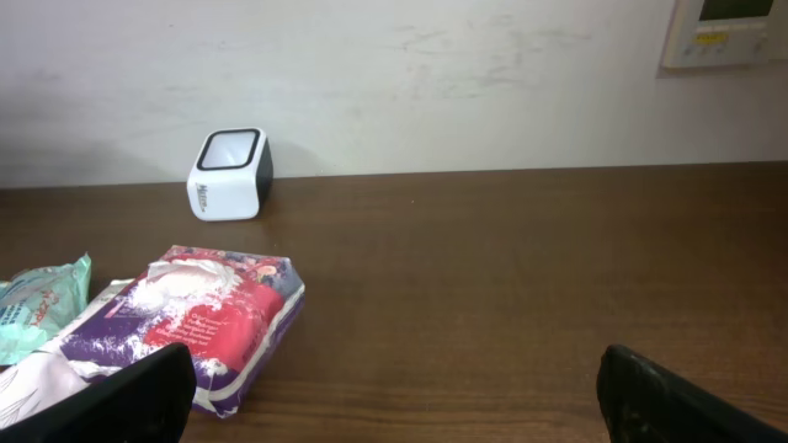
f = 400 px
What is the separation between the fingertips and the green packet? Roughly is fine. Answer: 384 mm
